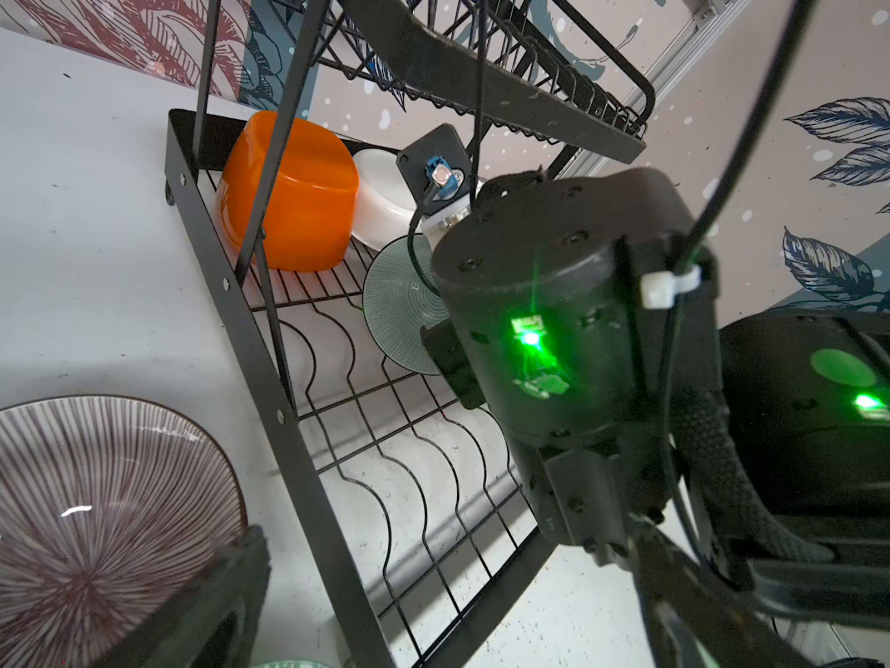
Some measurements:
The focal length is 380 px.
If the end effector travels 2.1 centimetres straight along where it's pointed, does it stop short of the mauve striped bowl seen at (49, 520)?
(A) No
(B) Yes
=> (B) Yes
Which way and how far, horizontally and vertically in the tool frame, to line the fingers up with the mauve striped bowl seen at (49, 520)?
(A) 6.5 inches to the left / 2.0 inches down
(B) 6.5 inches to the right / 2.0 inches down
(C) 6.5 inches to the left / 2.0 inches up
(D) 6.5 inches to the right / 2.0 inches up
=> (A) 6.5 inches to the left / 2.0 inches down
